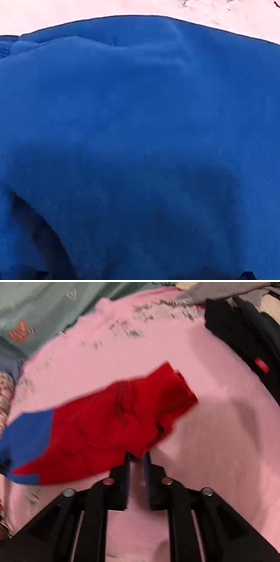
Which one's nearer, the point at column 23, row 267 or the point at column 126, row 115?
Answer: The point at column 23, row 267, I think.
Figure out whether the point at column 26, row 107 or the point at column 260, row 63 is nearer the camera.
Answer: The point at column 26, row 107 is the nearer one.
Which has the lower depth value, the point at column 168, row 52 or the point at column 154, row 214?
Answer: That's the point at column 154, row 214.
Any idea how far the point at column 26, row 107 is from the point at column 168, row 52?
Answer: Estimated: 6.3 centimetres.
